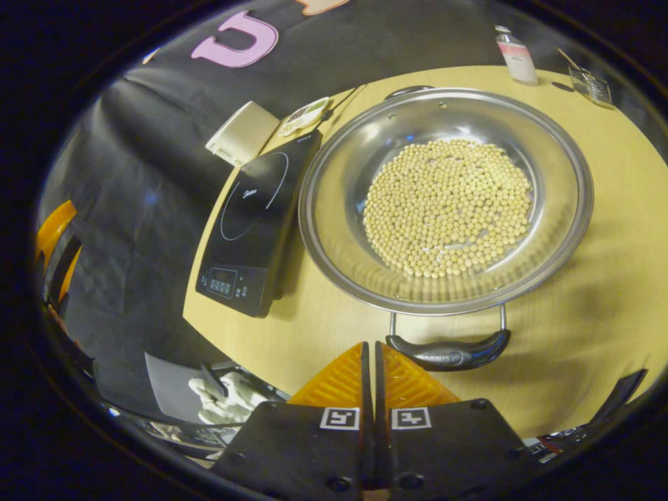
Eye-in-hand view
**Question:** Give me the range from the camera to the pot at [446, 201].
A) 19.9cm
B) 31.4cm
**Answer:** A

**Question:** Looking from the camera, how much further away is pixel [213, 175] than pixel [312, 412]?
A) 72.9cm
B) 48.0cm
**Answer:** A

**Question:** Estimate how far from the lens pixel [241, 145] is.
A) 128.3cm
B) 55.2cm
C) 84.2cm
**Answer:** B

